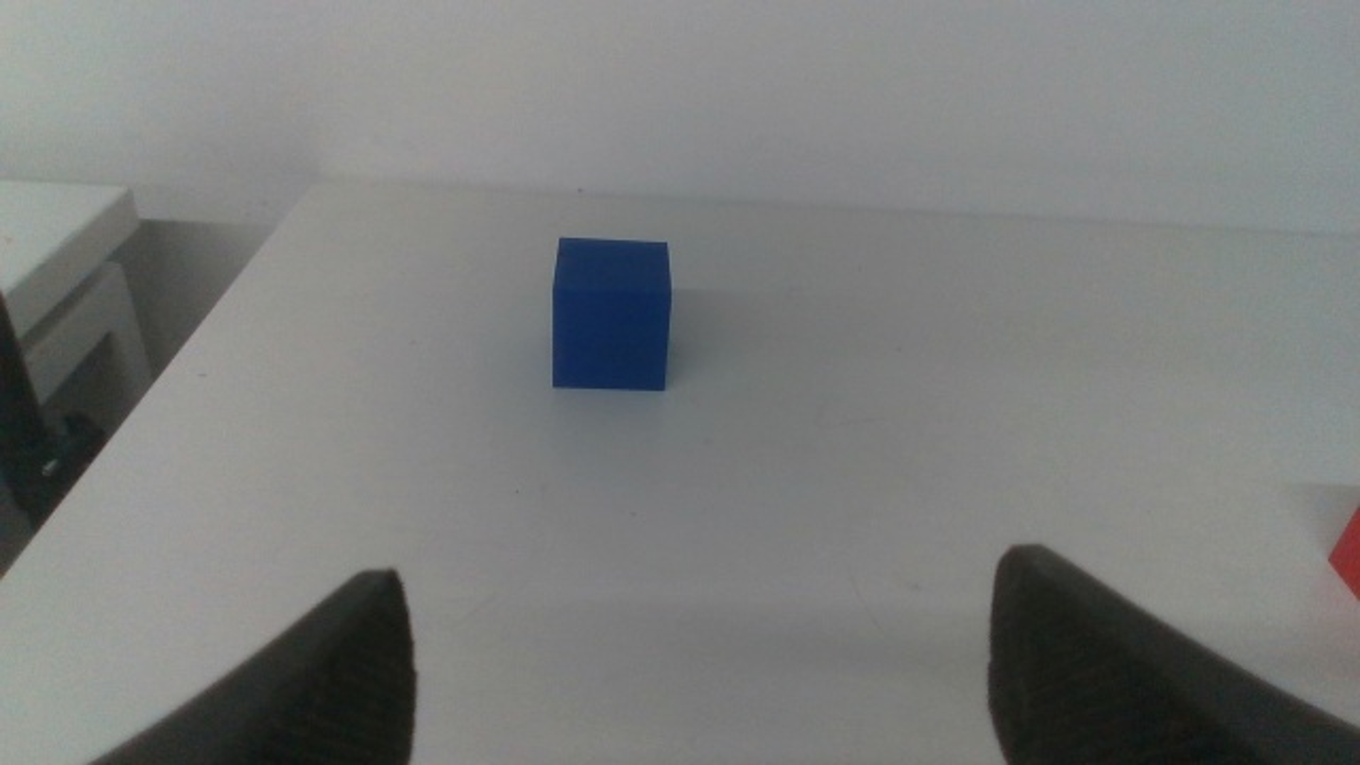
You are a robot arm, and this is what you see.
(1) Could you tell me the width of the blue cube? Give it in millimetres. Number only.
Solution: 50
